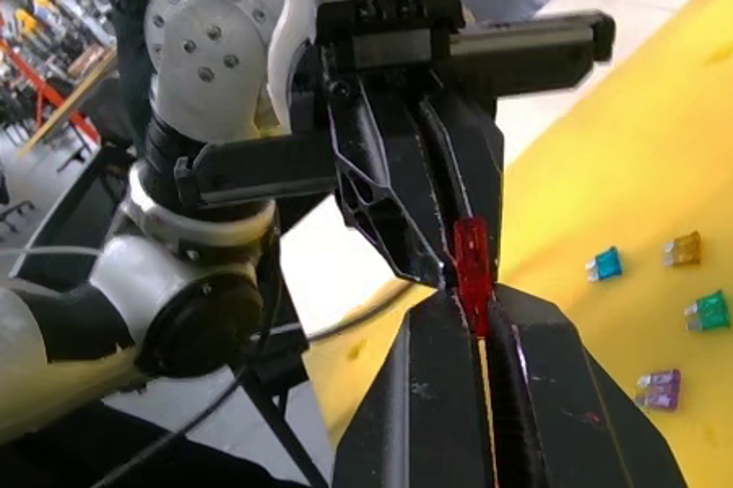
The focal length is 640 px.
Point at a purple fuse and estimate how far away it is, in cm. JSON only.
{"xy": [655, 389], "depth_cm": 28.4}
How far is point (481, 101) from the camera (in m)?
0.174
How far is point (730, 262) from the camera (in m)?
0.312
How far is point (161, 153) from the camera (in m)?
0.270
